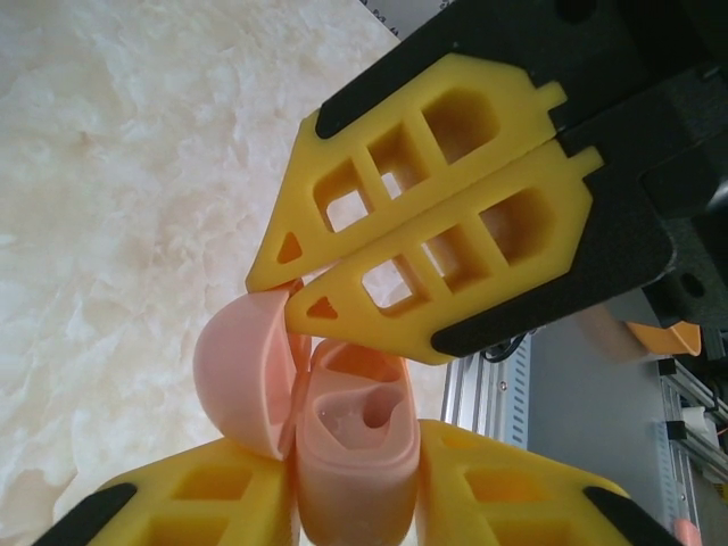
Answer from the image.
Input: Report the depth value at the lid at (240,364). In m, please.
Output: Depth: 0.069 m.
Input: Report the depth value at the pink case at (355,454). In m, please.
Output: Depth: 0.068 m.
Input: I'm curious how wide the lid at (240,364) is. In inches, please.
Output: I'd estimate 0.7 in.
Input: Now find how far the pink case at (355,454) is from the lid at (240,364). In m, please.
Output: About 0.022 m.
